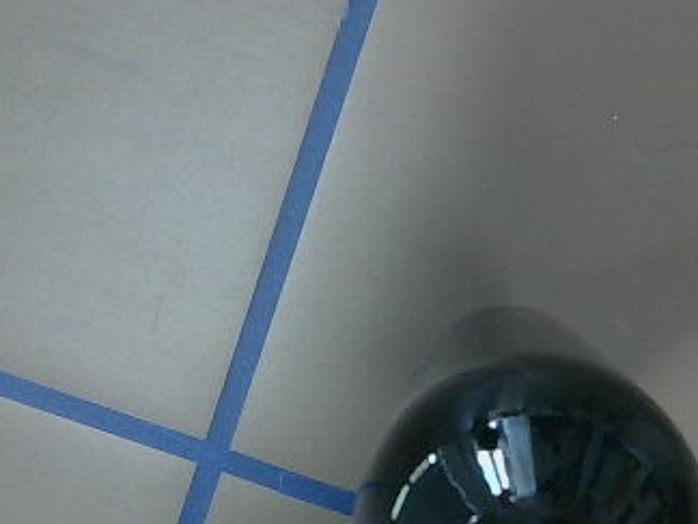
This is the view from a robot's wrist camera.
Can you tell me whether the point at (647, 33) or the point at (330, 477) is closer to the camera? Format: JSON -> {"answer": "point at (647, 33)"}
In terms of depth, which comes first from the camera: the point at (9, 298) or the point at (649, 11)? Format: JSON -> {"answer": "point at (649, 11)"}
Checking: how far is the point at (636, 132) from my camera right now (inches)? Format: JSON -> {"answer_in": 13.9}
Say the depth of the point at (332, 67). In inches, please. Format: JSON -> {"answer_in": 14.3}
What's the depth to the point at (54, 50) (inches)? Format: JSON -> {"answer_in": 14.9}
